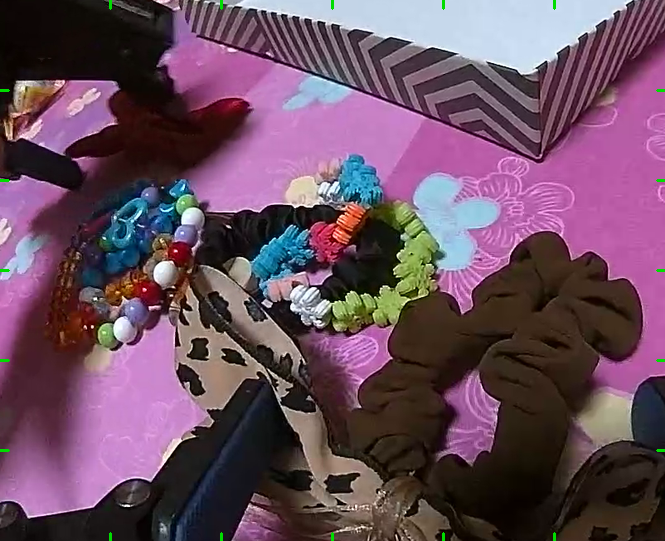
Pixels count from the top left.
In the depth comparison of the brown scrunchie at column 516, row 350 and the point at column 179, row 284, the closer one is the brown scrunchie at column 516, row 350.
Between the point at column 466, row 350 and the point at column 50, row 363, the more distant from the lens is the point at column 50, row 363.
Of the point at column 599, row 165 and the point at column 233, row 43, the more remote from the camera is the point at column 233, row 43.
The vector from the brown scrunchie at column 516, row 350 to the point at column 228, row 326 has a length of 2.9in.
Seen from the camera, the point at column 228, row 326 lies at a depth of 5.2in.
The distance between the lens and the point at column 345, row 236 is 6.0in.
